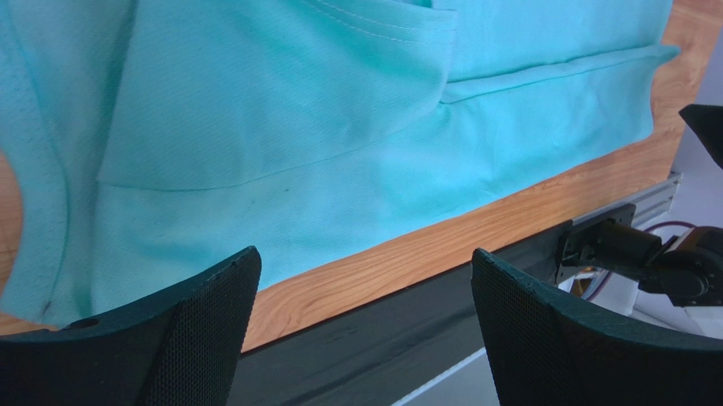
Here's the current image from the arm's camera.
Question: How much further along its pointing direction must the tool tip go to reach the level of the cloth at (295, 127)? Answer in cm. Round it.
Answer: 7 cm

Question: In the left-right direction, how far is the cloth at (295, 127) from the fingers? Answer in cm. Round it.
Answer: left by 4 cm

